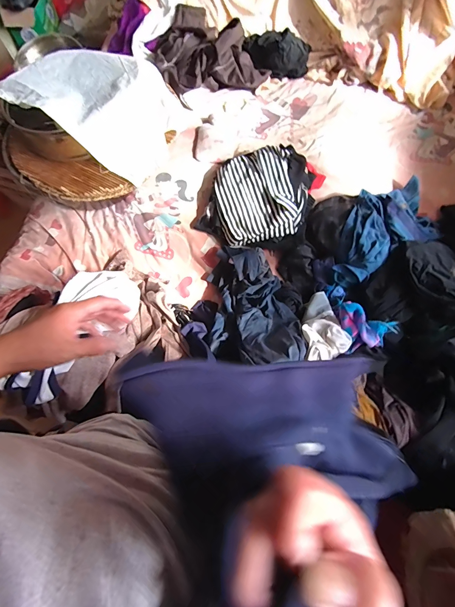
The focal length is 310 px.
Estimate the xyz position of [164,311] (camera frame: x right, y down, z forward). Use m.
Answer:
(-0.163, 0.022, 0.811)

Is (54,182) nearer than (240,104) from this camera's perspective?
Yes

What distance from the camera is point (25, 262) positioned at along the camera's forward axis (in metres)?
0.998

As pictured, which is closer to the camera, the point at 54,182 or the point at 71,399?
the point at 71,399

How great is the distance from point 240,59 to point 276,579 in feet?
4.864

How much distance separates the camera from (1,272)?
990 mm

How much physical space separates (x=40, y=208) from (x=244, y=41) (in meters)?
1.006

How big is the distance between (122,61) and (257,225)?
0.591 m

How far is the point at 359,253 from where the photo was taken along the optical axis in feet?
2.746

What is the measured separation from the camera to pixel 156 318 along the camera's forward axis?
0.812 metres

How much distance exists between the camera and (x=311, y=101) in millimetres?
1173

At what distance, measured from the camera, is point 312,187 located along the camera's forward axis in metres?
1.006

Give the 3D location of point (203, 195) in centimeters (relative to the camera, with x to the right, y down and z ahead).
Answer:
(-8.0, -35.9, 104.0)

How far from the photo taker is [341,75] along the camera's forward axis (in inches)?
46.60

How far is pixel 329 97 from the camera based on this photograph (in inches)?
46.09

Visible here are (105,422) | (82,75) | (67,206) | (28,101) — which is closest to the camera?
(105,422)

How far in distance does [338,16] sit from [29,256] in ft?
4.537

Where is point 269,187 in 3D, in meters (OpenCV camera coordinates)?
(0.126, -0.344, 0.927)

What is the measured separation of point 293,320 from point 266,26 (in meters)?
1.241

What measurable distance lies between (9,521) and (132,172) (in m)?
0.830

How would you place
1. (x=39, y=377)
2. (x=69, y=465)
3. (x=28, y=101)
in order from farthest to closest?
(x=28, y=101), (x=39, y=377), (x=69, y=465)

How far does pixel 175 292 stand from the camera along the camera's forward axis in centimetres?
92.6

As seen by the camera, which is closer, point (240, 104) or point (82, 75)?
point (82, 75)
